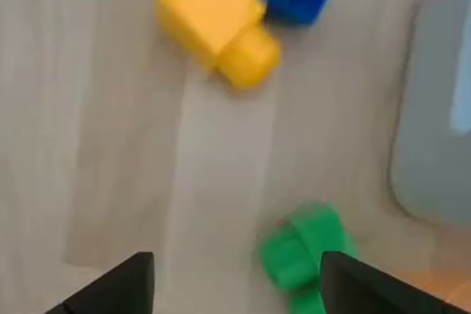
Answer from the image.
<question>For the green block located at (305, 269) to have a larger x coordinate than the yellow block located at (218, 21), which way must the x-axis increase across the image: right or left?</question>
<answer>right</answer>
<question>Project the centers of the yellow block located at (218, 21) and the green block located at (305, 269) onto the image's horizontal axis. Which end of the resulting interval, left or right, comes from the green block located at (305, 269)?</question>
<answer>right</answer>
